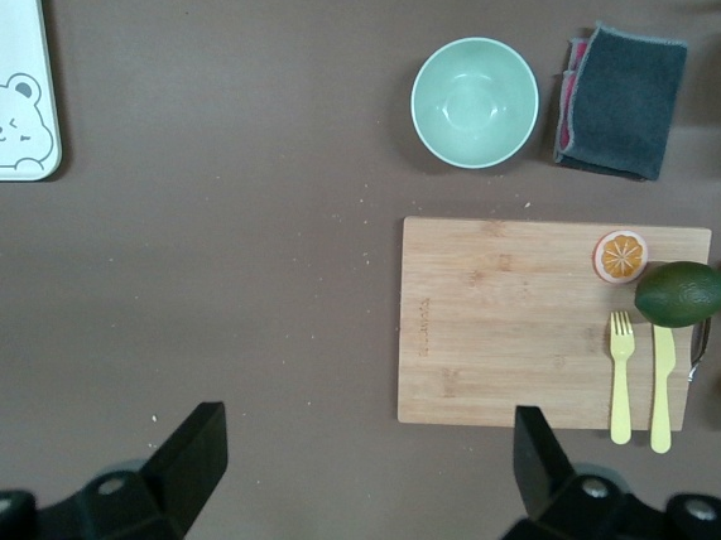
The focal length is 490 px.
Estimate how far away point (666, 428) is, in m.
0.55
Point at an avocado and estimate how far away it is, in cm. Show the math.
Pixel: (679, 293)
Opposite edges: (681, 261), (681, 326)
Apparent size = 326 - 261 = 65 px
True size ≈ 6.3 cm
Distance from the camera = focal length · true size / apparent size = 490 · 6.3 / 65 = 47.5 cm
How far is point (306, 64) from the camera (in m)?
0.51
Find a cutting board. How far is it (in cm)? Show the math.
Pixel: (506, 303)
Opposite edges: (549, 423), (557, 223)
Apparent size = √((557 - 549)² + (423 - 223)²) = 200 px
True size ≈ 23.1 cm
Distance from the camera = focal length · true size / apparent size = 490 · 23.1 / 200 = 56.6 cm
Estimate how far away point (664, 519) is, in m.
0.10
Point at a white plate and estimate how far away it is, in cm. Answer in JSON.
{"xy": [29, 129], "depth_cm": 51.8}
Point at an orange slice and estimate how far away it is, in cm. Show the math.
Pixel: (621, 252)
Opposite edges: (594, 256), (647, 256)
Apparent size = 647 - 594 = 53 px
True size ≈ 5.6 cm
Distance from the camera = focal length · true size / apparent size = 490 · 5.6 / 53 = 51.8 cm
